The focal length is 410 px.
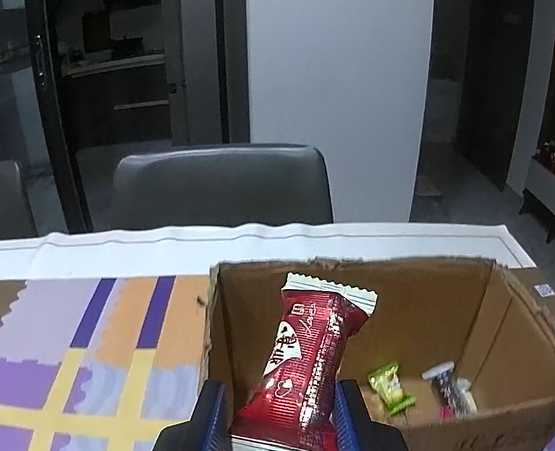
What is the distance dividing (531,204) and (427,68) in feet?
5.11

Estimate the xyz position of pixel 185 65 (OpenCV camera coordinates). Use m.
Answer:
(-0.341, -0.612, 1.444)

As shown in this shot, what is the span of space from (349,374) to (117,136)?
132.44 inches

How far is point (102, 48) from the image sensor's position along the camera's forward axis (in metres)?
3.21

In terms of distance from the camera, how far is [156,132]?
3.26 metres

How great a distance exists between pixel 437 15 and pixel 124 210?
337.7 cm

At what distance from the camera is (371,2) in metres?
1.15

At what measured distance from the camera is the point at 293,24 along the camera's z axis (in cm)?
118.0

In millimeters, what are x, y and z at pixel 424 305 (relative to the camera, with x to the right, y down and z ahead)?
(123, 64, 322)

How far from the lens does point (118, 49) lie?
3.17 metres

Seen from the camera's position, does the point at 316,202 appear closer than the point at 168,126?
Yes

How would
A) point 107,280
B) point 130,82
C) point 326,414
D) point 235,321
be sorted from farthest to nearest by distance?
point 130,82, point 107,280, point 235,321, point 326,414

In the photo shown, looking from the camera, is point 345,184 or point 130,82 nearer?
point 345,184

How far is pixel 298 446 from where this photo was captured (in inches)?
3.80

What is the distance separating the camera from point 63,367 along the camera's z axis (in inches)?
15.52

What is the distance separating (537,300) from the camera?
48.8 cm

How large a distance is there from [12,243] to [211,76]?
944 mm

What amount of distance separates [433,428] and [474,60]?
345.8cm

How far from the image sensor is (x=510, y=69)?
242.5 centimetres

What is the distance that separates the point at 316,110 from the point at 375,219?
0.48 meters

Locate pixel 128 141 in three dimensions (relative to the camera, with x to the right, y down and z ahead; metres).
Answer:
(-1.251, -0.743, 3.292)

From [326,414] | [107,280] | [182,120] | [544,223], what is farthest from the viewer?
[544,223]

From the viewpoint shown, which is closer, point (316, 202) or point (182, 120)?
point (316, 202)
